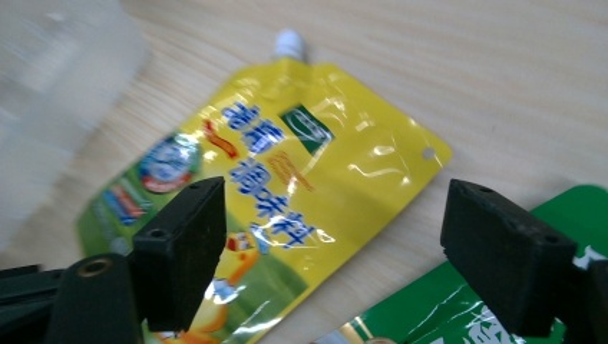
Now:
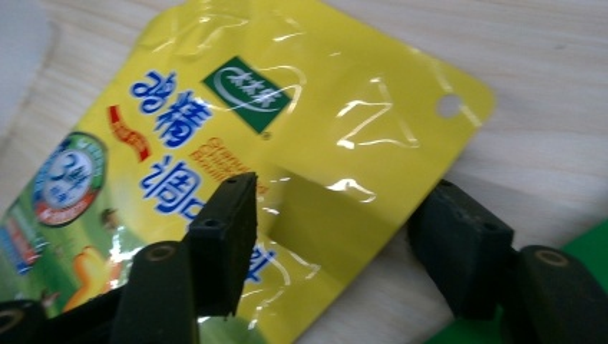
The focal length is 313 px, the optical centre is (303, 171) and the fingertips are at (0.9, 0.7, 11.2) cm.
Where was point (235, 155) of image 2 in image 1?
[294, 164]
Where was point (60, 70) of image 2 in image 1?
[150, 85]
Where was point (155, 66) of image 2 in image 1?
[242, 100]
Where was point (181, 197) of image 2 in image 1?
[256, 185]
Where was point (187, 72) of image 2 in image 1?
[267, 108]
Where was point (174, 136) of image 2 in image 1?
[255, 146]
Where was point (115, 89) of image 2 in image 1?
[209, 109]
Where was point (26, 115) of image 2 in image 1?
[118, 113]
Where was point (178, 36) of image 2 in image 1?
[261, 84]
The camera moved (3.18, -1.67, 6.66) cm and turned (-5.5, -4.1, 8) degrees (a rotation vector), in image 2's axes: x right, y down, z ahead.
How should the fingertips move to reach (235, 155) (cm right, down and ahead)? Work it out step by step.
Same point in image 1: (294, 164)
Lens distortion: small
With the camera's turn undone = (294, 164) rotated by (5.5, 4.1, -8) degrees = (313, 134)
Shift in x = 313 - 235 = 78 px
Pixels from centre = 313 - 303 = 10 px
Depth = (focal length × move right - pixels from centre × move ahead) / shift = (313 × 3.18 - 10 × 6.66) / 78 = (995.34 - 66.6) / 78 = 928.74 / 78 = 11.9 cm
Right of the camera = (x - centre x) × depth / focal length = (235 - 303) × 11.9 / 313 = -2.6 cm
Down from the camera = (y - centre y) × depth / focal length = (155 - 171) × 11.9 / 313 = -0.6 cm
From the fingertips = (right, down, depth) - fingertips = (-2.6, -0.6, 11.9) - (0.9, 0.7, 11.2) = (-3.5, -1.3, 0.7) cm
Between the fingers? maybe
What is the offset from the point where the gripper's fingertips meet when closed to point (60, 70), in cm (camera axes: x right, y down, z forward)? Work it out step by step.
Same point in image 1: (150, 85)
Lens distortion: small
With the camera's turn undone = (150, 85) rotated by (5.5, 4.1, -8) degrees = (161, 76)
Shift in x = 161 - 60 = 101 px
Pixels from centre = 161 - 303 = -142 px
Depth = (focal length × move right - pixels from centre × move ahead) / shift = (313 × 3.18 - (-142) × 6.66) / 101 = (995.34 - (-945.72)) / 101 = 1941.06 / 101 = 19.2 cm
Right of the camera ≈ -15.1 cm
Down from the camera ≈ -6.3 cm
From the fingertips = (right, down, depth) - fingertips = (-15.1, -6.3, 19.2) - (0.9, 0.7, 11.2) = (-16.0, -7.0, 8.0) cm
Between the fingers? no
